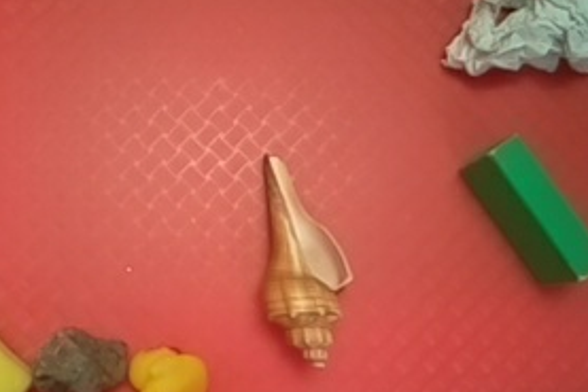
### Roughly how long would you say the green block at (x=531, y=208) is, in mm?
Roughly 59mm.

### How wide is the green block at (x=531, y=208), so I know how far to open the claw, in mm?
Roughly 28mm.

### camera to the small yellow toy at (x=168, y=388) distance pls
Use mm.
Roughly 263mm.

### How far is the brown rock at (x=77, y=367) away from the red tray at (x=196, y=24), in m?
Roughly 0.148m.

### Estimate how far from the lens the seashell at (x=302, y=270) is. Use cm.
Roughly 25.9cm.

